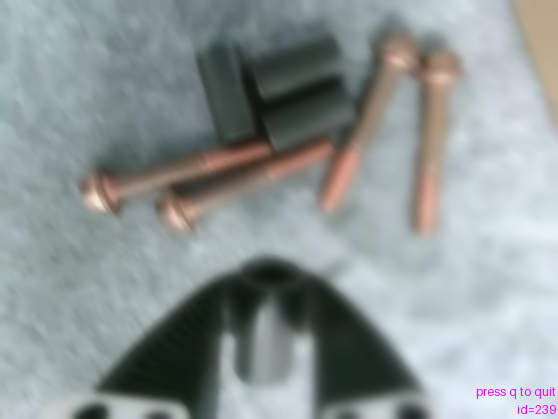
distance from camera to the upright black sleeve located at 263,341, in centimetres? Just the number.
11.2
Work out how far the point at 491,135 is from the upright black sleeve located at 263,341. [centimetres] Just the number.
13.3
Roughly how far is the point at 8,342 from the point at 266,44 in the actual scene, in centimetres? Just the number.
16.4
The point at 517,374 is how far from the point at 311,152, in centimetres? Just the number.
14.5
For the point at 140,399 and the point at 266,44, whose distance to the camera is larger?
point at 266,44
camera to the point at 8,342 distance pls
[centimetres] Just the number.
16.5
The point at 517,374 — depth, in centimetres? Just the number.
18.7
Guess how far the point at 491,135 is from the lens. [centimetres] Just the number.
17.2
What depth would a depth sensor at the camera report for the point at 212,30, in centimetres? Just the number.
15.6
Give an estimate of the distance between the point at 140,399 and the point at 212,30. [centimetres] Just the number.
13.4
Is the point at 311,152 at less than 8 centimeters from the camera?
Nope
